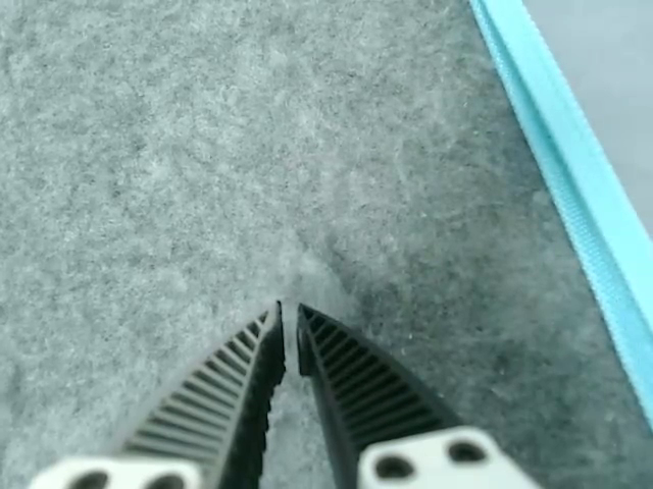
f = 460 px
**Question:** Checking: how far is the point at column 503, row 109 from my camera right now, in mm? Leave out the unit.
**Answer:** 165

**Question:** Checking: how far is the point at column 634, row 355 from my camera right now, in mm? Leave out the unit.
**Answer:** 135

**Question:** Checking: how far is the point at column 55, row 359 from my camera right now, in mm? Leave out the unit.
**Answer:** 173

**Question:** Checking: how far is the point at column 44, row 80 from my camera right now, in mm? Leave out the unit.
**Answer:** 207

